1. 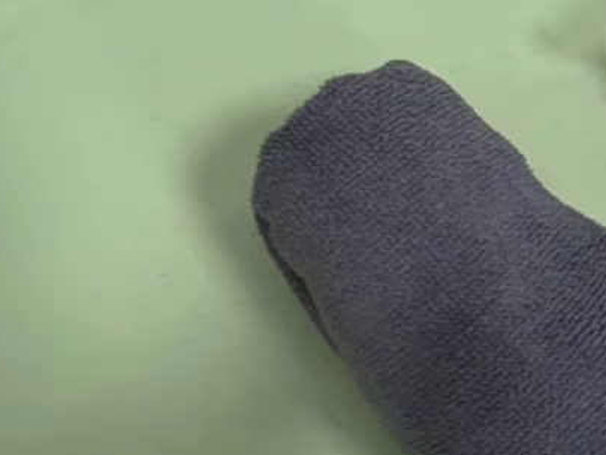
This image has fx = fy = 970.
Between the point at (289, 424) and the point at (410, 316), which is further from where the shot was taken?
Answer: The point at (289, 424).
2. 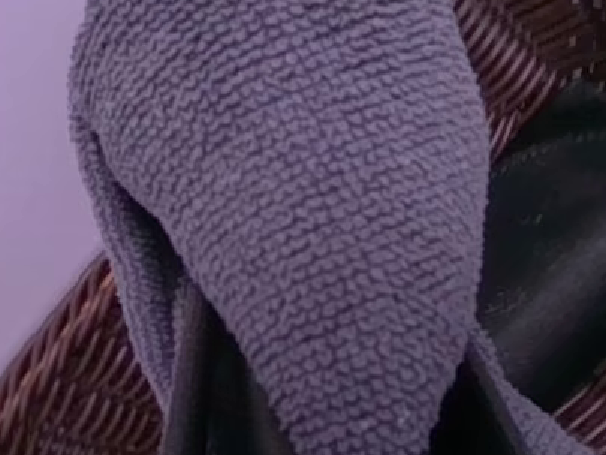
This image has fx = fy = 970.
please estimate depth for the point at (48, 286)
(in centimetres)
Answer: ~29.1 centimeters.
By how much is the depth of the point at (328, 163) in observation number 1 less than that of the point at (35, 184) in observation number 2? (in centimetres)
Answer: 8.0 centimeters.
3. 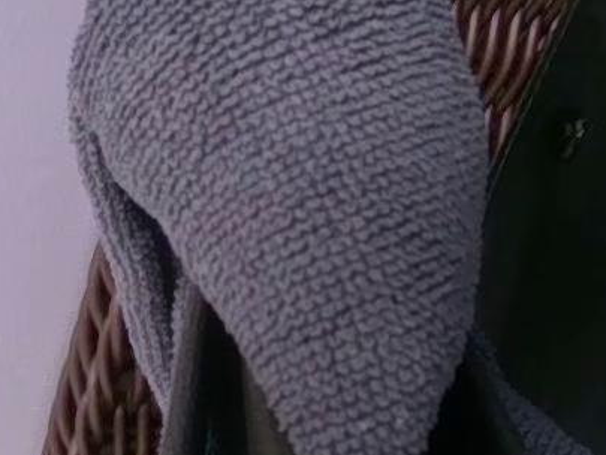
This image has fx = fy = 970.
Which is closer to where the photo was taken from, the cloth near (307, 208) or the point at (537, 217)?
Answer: The cloth near (307, 208).
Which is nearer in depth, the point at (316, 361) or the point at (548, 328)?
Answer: The point at (316, 361).
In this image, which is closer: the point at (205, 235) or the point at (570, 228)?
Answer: The point at (205, 235).
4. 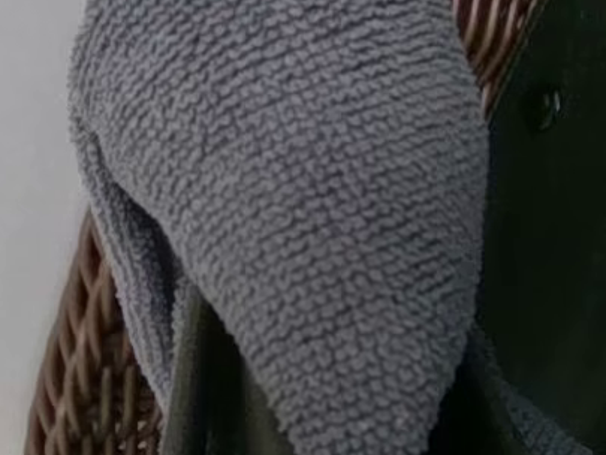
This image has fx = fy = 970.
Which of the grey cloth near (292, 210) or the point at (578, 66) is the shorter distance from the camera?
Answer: The grey cloth near (292, 210).
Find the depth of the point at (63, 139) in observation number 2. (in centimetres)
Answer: ~26.4 centimeters.
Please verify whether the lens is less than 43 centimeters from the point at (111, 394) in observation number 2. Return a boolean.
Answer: True
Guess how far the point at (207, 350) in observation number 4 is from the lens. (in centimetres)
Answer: ~10.0 centimeters.
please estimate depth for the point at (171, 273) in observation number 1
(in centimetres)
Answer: ~23.6 centimeters.
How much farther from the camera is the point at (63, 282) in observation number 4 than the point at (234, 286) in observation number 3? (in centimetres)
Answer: 13.1 centimeters.
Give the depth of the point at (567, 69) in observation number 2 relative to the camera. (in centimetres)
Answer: ~32.3 centimeters.
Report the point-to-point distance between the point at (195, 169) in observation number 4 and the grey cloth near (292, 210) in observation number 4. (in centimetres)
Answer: ~1.1 centimeters.
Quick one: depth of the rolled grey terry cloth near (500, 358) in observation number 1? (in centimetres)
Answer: ~17.8 centimeters.
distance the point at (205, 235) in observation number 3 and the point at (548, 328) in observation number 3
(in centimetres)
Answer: ~12.9 centimeters.
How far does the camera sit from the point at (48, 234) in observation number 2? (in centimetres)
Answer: ~28.0 centimeters.
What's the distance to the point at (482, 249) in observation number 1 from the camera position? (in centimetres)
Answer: ~18.2 centimeters.
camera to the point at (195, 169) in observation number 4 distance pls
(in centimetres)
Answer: ~9.5 centimeters.
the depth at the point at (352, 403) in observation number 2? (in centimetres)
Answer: ~9.0 centimeters.
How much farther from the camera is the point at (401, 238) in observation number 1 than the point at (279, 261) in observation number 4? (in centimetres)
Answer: 9.1 centimeters.
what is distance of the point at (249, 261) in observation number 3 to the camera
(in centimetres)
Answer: ~9.2 centimeters.
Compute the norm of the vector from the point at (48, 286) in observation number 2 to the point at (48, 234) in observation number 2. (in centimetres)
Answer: ~2.0 centimeters.
